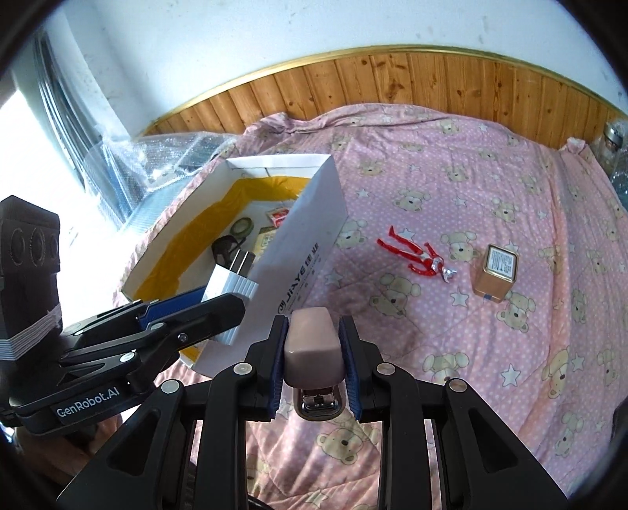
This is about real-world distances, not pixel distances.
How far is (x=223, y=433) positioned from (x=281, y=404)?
0.781ft

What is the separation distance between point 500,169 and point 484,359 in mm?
398

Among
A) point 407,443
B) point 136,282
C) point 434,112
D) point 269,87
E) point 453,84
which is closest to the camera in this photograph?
point 407,443

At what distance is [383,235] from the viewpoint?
0.357m

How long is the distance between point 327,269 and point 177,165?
73.5 cm

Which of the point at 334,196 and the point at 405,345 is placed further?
the point at 334,196

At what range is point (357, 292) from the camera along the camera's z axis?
31.3cm

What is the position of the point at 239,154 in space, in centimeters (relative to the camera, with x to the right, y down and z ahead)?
(-20.7, -30.5, 63.5)

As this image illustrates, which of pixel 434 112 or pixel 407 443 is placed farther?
pixel 434 112

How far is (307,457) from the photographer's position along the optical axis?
0.200 meters

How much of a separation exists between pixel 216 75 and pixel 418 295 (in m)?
0.826

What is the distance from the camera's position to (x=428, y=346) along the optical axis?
242 mm

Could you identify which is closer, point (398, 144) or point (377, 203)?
point (377, 203)

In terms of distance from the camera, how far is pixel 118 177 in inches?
31.23

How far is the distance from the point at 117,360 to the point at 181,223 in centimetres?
35.0

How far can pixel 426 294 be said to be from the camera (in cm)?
28.2

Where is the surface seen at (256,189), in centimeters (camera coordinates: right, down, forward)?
(-10.6, -13.6, 44.6)

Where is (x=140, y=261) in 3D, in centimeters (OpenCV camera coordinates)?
(-26.8, 0.2, 31.2)

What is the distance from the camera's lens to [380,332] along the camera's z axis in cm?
27.1

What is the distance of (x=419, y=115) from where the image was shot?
482 millimetres

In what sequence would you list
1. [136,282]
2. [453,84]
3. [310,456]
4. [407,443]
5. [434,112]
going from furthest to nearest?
[434,112] > [453,84] > [136,282] > [310,456] > [407,443]

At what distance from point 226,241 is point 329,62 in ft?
1.691

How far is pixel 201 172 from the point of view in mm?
619
